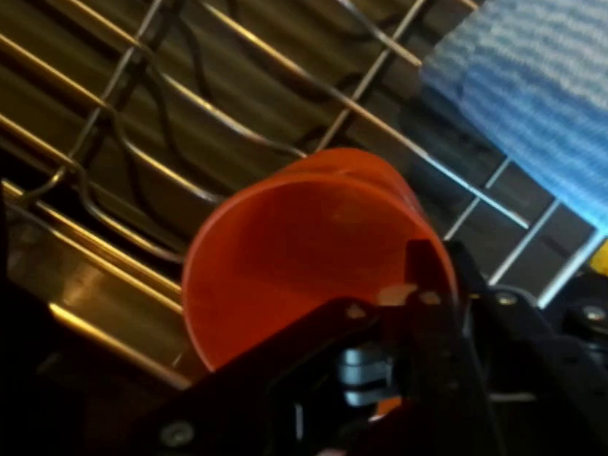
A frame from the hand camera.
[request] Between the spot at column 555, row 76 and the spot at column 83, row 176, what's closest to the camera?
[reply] The spot at column 555, row 76
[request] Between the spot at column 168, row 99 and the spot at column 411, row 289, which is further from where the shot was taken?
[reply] The spot at column 168, row 99
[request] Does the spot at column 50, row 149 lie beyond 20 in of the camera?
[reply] No
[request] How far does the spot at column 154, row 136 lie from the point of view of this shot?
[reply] About 10.7 in
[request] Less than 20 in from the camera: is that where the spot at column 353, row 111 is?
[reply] Yes
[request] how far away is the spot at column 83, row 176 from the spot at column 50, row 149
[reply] About 0.8 in
